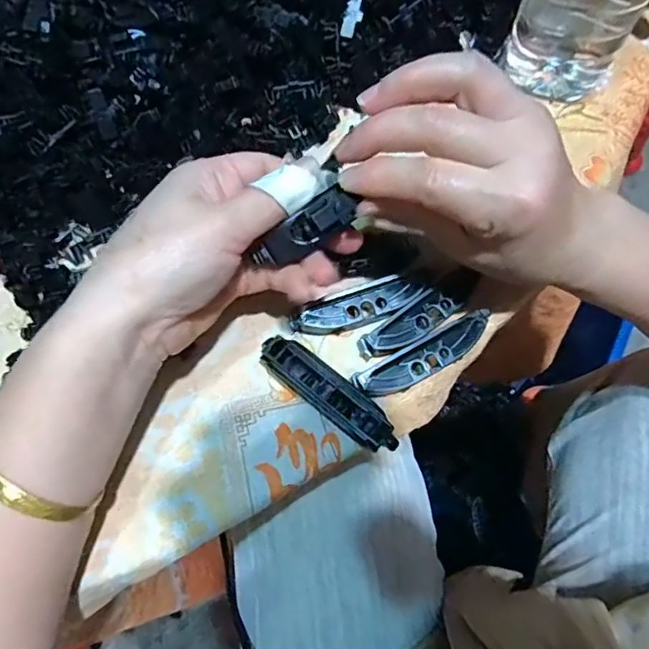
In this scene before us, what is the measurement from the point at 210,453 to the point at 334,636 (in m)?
0.146

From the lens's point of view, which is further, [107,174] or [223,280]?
[107,174]

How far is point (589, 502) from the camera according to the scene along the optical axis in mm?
378

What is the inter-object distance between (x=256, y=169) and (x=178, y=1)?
15.1 centimetres

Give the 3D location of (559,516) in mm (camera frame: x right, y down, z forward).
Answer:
(171, 139, 413)

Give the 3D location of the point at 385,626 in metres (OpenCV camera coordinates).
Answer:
(0.037, 0.185, 0.347)

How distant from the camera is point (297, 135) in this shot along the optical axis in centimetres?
33.7

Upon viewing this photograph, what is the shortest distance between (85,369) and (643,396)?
31.8 cm

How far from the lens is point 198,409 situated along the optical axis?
0.293m

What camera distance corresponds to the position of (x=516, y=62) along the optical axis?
0.357m

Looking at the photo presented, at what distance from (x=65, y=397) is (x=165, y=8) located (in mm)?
247

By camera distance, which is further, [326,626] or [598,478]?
[598,478]

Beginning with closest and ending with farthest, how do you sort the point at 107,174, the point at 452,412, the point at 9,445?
the point at 9,445, the point at 107,174, the point at 452,412

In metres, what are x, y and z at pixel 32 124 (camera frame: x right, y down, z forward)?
(-0.158, -0.108, 0.307)

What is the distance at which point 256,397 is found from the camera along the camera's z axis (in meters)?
0.294

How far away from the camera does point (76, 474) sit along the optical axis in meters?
0.221

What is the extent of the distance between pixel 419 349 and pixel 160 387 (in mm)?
137

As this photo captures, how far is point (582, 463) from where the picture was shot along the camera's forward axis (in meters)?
0.387

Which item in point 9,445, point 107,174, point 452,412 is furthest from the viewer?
point 452,412

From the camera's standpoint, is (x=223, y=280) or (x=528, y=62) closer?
(x=223, y=280)

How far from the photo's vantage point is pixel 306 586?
1.093 feet

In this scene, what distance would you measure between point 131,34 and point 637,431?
38.7 centimetres

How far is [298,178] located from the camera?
0.243 m
